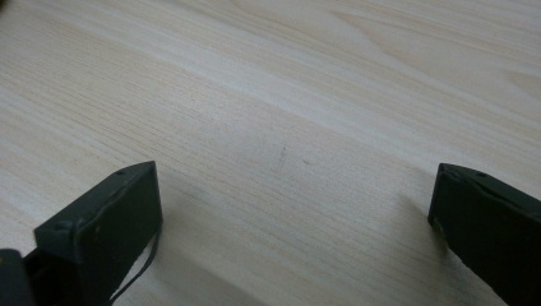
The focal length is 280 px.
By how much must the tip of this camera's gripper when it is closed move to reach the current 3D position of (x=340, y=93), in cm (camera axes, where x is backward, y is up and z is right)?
(-1.0, 3.3, 2.2)

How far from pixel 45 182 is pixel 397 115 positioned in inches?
5.65

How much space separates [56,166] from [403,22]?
173 mm

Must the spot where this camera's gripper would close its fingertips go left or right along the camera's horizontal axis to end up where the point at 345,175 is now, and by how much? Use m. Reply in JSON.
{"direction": "right", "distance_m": 0.020}

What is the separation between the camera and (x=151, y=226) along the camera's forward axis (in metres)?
0.078

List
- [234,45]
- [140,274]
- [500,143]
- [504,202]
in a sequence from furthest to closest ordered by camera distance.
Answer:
[234,45] → [500,143] → [140,274] → [504,202]

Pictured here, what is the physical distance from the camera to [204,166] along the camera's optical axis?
108 millimetres

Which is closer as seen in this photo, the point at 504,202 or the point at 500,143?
the point at 504,202

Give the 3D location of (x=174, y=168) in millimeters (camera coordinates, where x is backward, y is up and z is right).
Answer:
(-108, -6, -37)

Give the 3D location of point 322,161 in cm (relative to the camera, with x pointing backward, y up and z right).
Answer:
(-10.9, -0.3, 2.0)

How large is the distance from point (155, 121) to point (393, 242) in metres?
0.104

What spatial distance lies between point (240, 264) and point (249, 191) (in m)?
0.025

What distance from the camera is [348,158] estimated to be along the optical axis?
0.358 feet

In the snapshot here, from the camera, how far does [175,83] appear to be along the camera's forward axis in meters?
0.126

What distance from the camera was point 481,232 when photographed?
0.222ft

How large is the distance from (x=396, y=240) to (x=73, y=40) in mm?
173

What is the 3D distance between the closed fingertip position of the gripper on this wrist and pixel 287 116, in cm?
2.3

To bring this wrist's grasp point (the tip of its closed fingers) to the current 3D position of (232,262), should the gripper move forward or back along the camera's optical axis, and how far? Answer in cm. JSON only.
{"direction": "back", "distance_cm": 1.9}

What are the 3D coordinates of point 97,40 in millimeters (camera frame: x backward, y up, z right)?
(-138, 57, -87)

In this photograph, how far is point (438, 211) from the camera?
0.083 m

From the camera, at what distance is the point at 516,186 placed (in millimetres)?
104

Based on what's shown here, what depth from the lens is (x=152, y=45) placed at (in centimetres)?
13.6

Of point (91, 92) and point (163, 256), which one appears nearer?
point (163, 256)

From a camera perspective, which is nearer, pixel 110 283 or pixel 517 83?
pixel 110 283

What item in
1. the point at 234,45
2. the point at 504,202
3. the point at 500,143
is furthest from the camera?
the point at 234,45

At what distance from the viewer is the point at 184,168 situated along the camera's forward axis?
10.8 centimetres

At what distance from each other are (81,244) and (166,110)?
0.249ft
